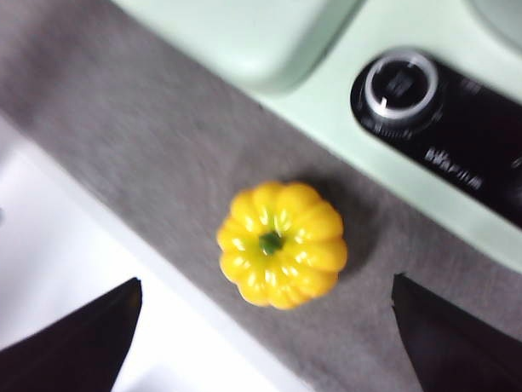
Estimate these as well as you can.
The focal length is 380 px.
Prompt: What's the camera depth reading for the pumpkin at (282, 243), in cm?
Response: Measured from the camera, the pumpkin at (282, 243) is 22.5 centimetres away.

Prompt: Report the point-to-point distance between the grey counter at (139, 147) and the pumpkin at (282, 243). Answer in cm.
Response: The Euclidean distance from the grey counter at (139, 147) to the pumpkin at (282, 243) measures 16.6 centimetres.

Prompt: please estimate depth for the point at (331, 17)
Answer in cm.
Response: Looking through the camera, the point at (331, 17) is about 19.9 centimetres away.

